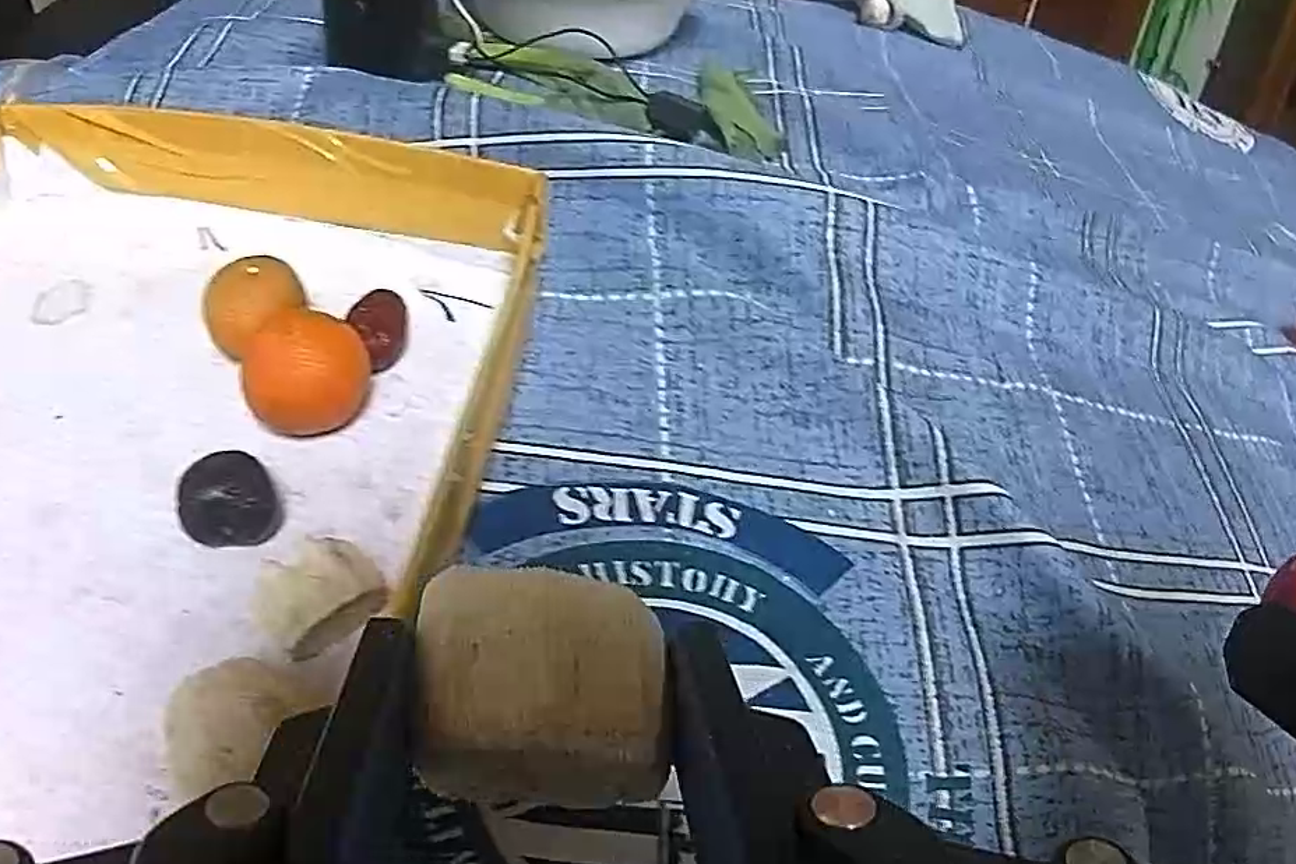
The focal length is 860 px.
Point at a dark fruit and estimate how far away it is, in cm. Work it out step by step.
Pixel: (226, 500)
Edges: (225, 451), (231, 546)
Size in the image = √((231 - 225)² + (546 - 451)²) = 95 px
True size ≈ 2.3 cm
Distance from the camera = focal length · true size / size in the image = 860 · 2.3 / 95 = 20.8 cm
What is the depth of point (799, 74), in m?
0.437
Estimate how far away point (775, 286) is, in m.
0.297
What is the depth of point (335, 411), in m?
0.223
